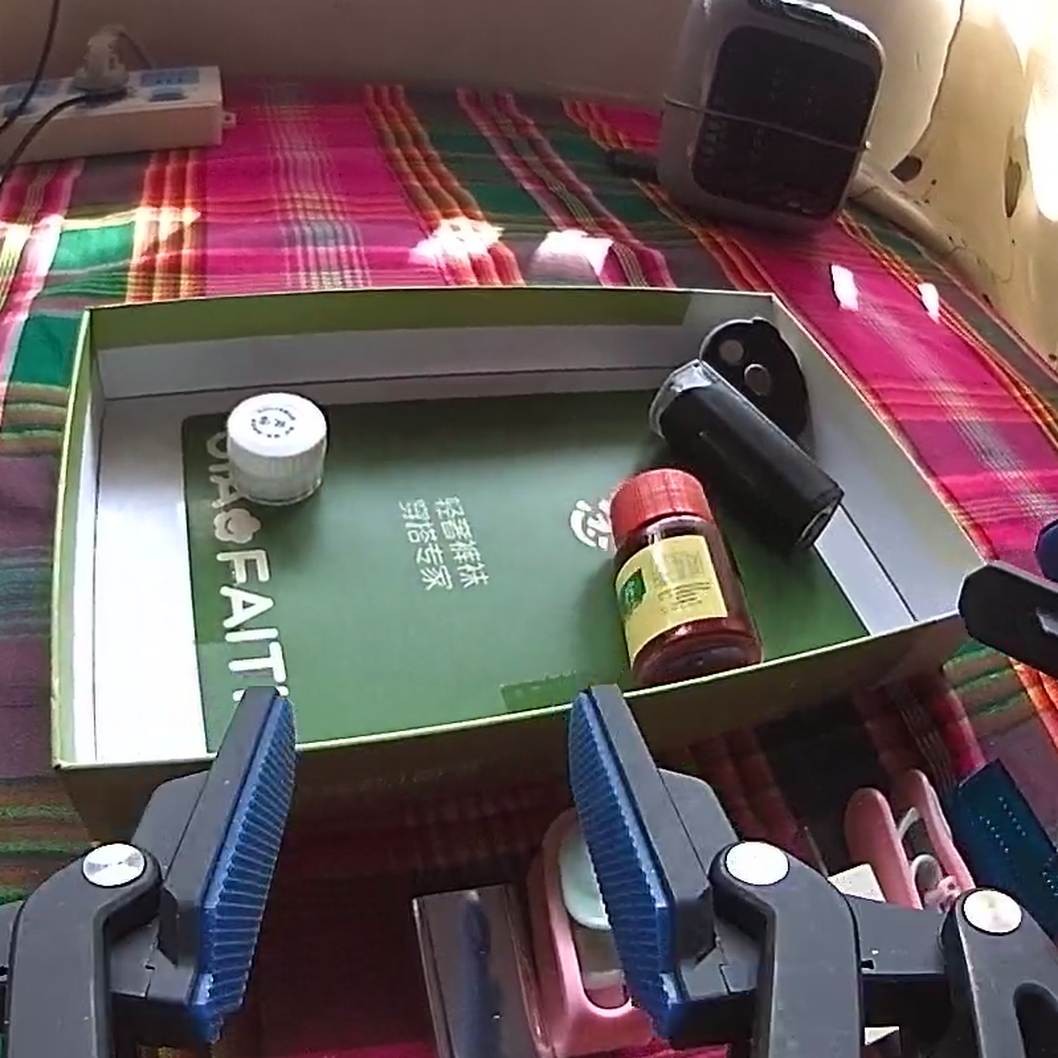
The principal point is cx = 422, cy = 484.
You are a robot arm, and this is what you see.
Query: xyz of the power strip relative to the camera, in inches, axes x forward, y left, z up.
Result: (14.9, 5.2, 8.0)
